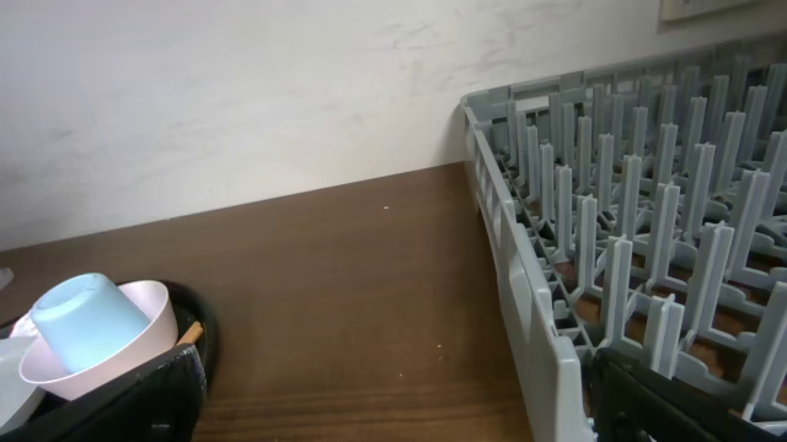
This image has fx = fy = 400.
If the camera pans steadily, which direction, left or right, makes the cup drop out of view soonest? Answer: right
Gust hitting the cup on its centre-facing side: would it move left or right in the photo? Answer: left
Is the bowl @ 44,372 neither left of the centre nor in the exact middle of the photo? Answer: no
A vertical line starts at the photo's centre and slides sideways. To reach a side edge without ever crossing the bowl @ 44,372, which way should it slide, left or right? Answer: right
